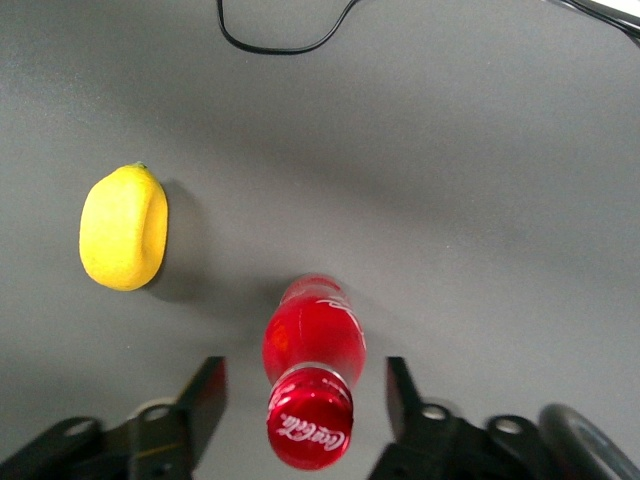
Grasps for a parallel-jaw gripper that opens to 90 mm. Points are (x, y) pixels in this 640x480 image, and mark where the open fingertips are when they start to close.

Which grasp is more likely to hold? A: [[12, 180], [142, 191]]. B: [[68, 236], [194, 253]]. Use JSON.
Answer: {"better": "B", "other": "finger_hits_object"}

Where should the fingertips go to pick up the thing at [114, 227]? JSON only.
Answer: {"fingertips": [[132, 163], [134, 294]]}

